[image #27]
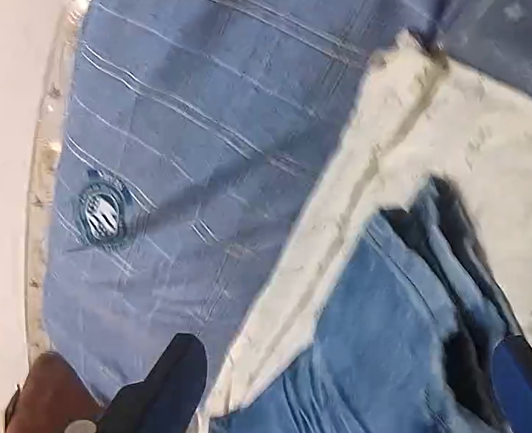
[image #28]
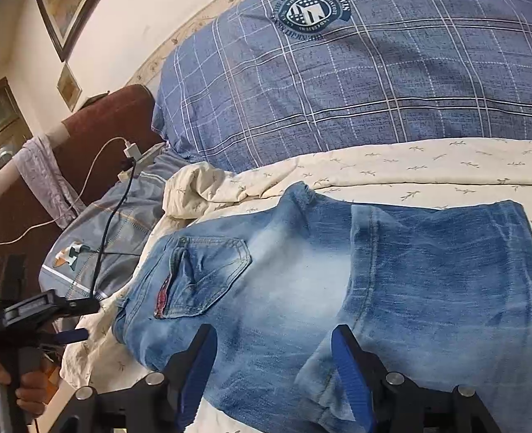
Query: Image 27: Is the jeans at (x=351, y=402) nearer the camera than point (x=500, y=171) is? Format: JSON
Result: {"value": false}
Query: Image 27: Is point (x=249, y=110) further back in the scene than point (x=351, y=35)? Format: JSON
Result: {"value": true}
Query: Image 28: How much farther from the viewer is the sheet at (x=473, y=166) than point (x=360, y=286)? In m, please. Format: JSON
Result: {"value_m": 0.063}
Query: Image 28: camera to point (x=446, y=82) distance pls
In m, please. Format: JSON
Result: {"value_m": 0.283}
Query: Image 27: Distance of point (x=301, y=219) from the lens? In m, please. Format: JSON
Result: {"value_m": 0.568}
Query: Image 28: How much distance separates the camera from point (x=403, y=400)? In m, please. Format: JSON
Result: {"value_m": 0.054}
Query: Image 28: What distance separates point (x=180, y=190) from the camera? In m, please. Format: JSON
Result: {"value_m": 0.476}
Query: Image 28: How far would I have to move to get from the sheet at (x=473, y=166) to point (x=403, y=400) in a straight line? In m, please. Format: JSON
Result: {"value_m": 0.301}
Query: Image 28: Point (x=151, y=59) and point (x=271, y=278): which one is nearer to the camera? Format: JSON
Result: {"value": "point (x=271, y=278)"}
